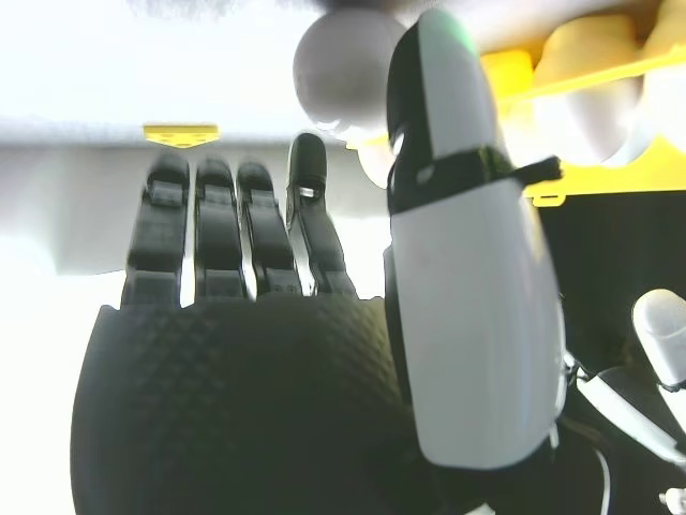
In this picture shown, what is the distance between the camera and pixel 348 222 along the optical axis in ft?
1.664
